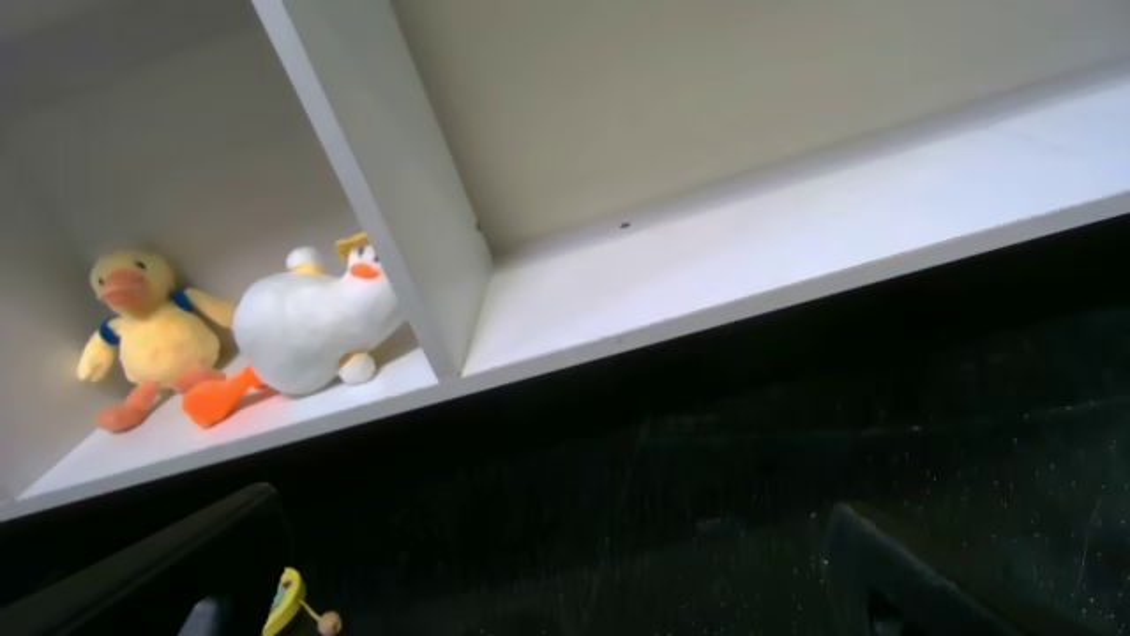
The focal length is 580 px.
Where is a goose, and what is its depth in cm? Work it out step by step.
Location: (309, 327)
Opposite edges: (268, 277), (301, 394)
Size in pixels = sqrt((301 - 268)**2 + (394 - 277)**2) = 122 px
True size ~ 7.2 cm
Depth = focal length * true size / size in pixels = 580 * 7.2 / 122 = 34.2 cm
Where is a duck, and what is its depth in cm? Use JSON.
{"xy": [150, 327], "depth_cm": 41.2}
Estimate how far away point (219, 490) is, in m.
0.44
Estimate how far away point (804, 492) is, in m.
0.27
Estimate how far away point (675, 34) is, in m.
0.39
